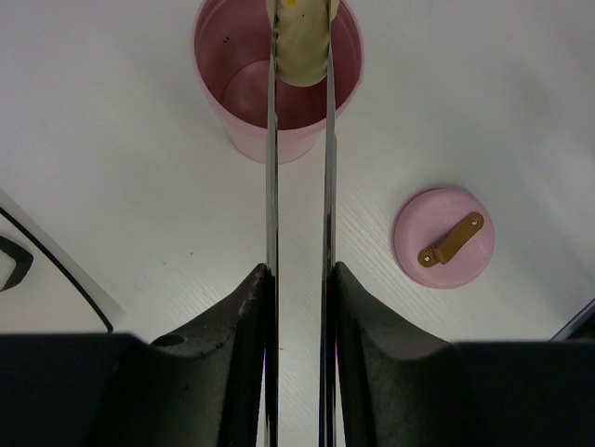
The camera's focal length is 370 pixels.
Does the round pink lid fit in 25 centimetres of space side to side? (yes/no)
Yes
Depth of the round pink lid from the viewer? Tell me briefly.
It's about 37 centimetres away.
